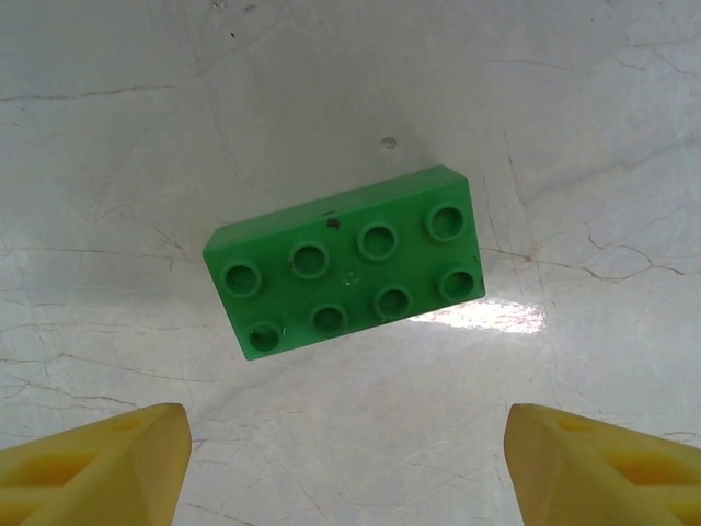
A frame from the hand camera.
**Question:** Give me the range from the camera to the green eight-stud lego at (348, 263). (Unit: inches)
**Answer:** Approx. 4.0 inches.

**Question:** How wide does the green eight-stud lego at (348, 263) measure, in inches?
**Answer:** Approx. 1.3 inches.

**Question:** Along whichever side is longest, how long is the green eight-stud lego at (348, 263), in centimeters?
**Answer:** Approx. 6.2 centimeters.

